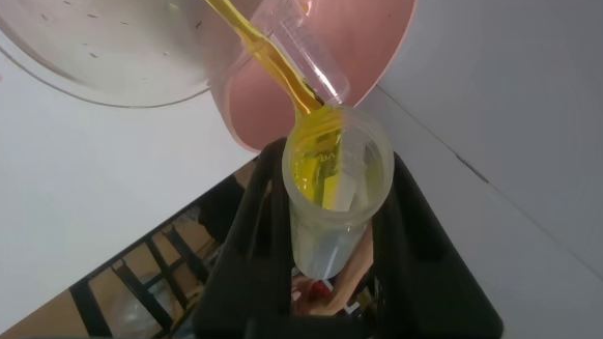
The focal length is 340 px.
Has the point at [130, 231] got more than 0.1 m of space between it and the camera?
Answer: yep
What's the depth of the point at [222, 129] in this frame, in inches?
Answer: about 12.0 in
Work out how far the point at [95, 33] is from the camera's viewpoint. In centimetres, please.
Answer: about 17.6 cm
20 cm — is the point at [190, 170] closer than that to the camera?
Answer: nope
